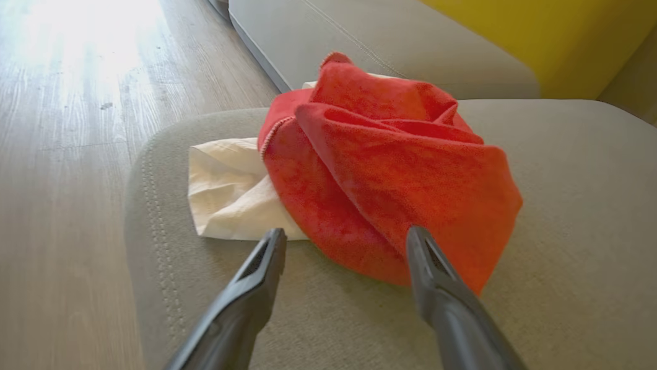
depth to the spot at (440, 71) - 60 cm
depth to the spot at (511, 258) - 23 cm
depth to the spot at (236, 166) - 24 cm
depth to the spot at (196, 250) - 22 cm
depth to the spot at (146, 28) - 133 cm
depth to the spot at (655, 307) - 22 cm
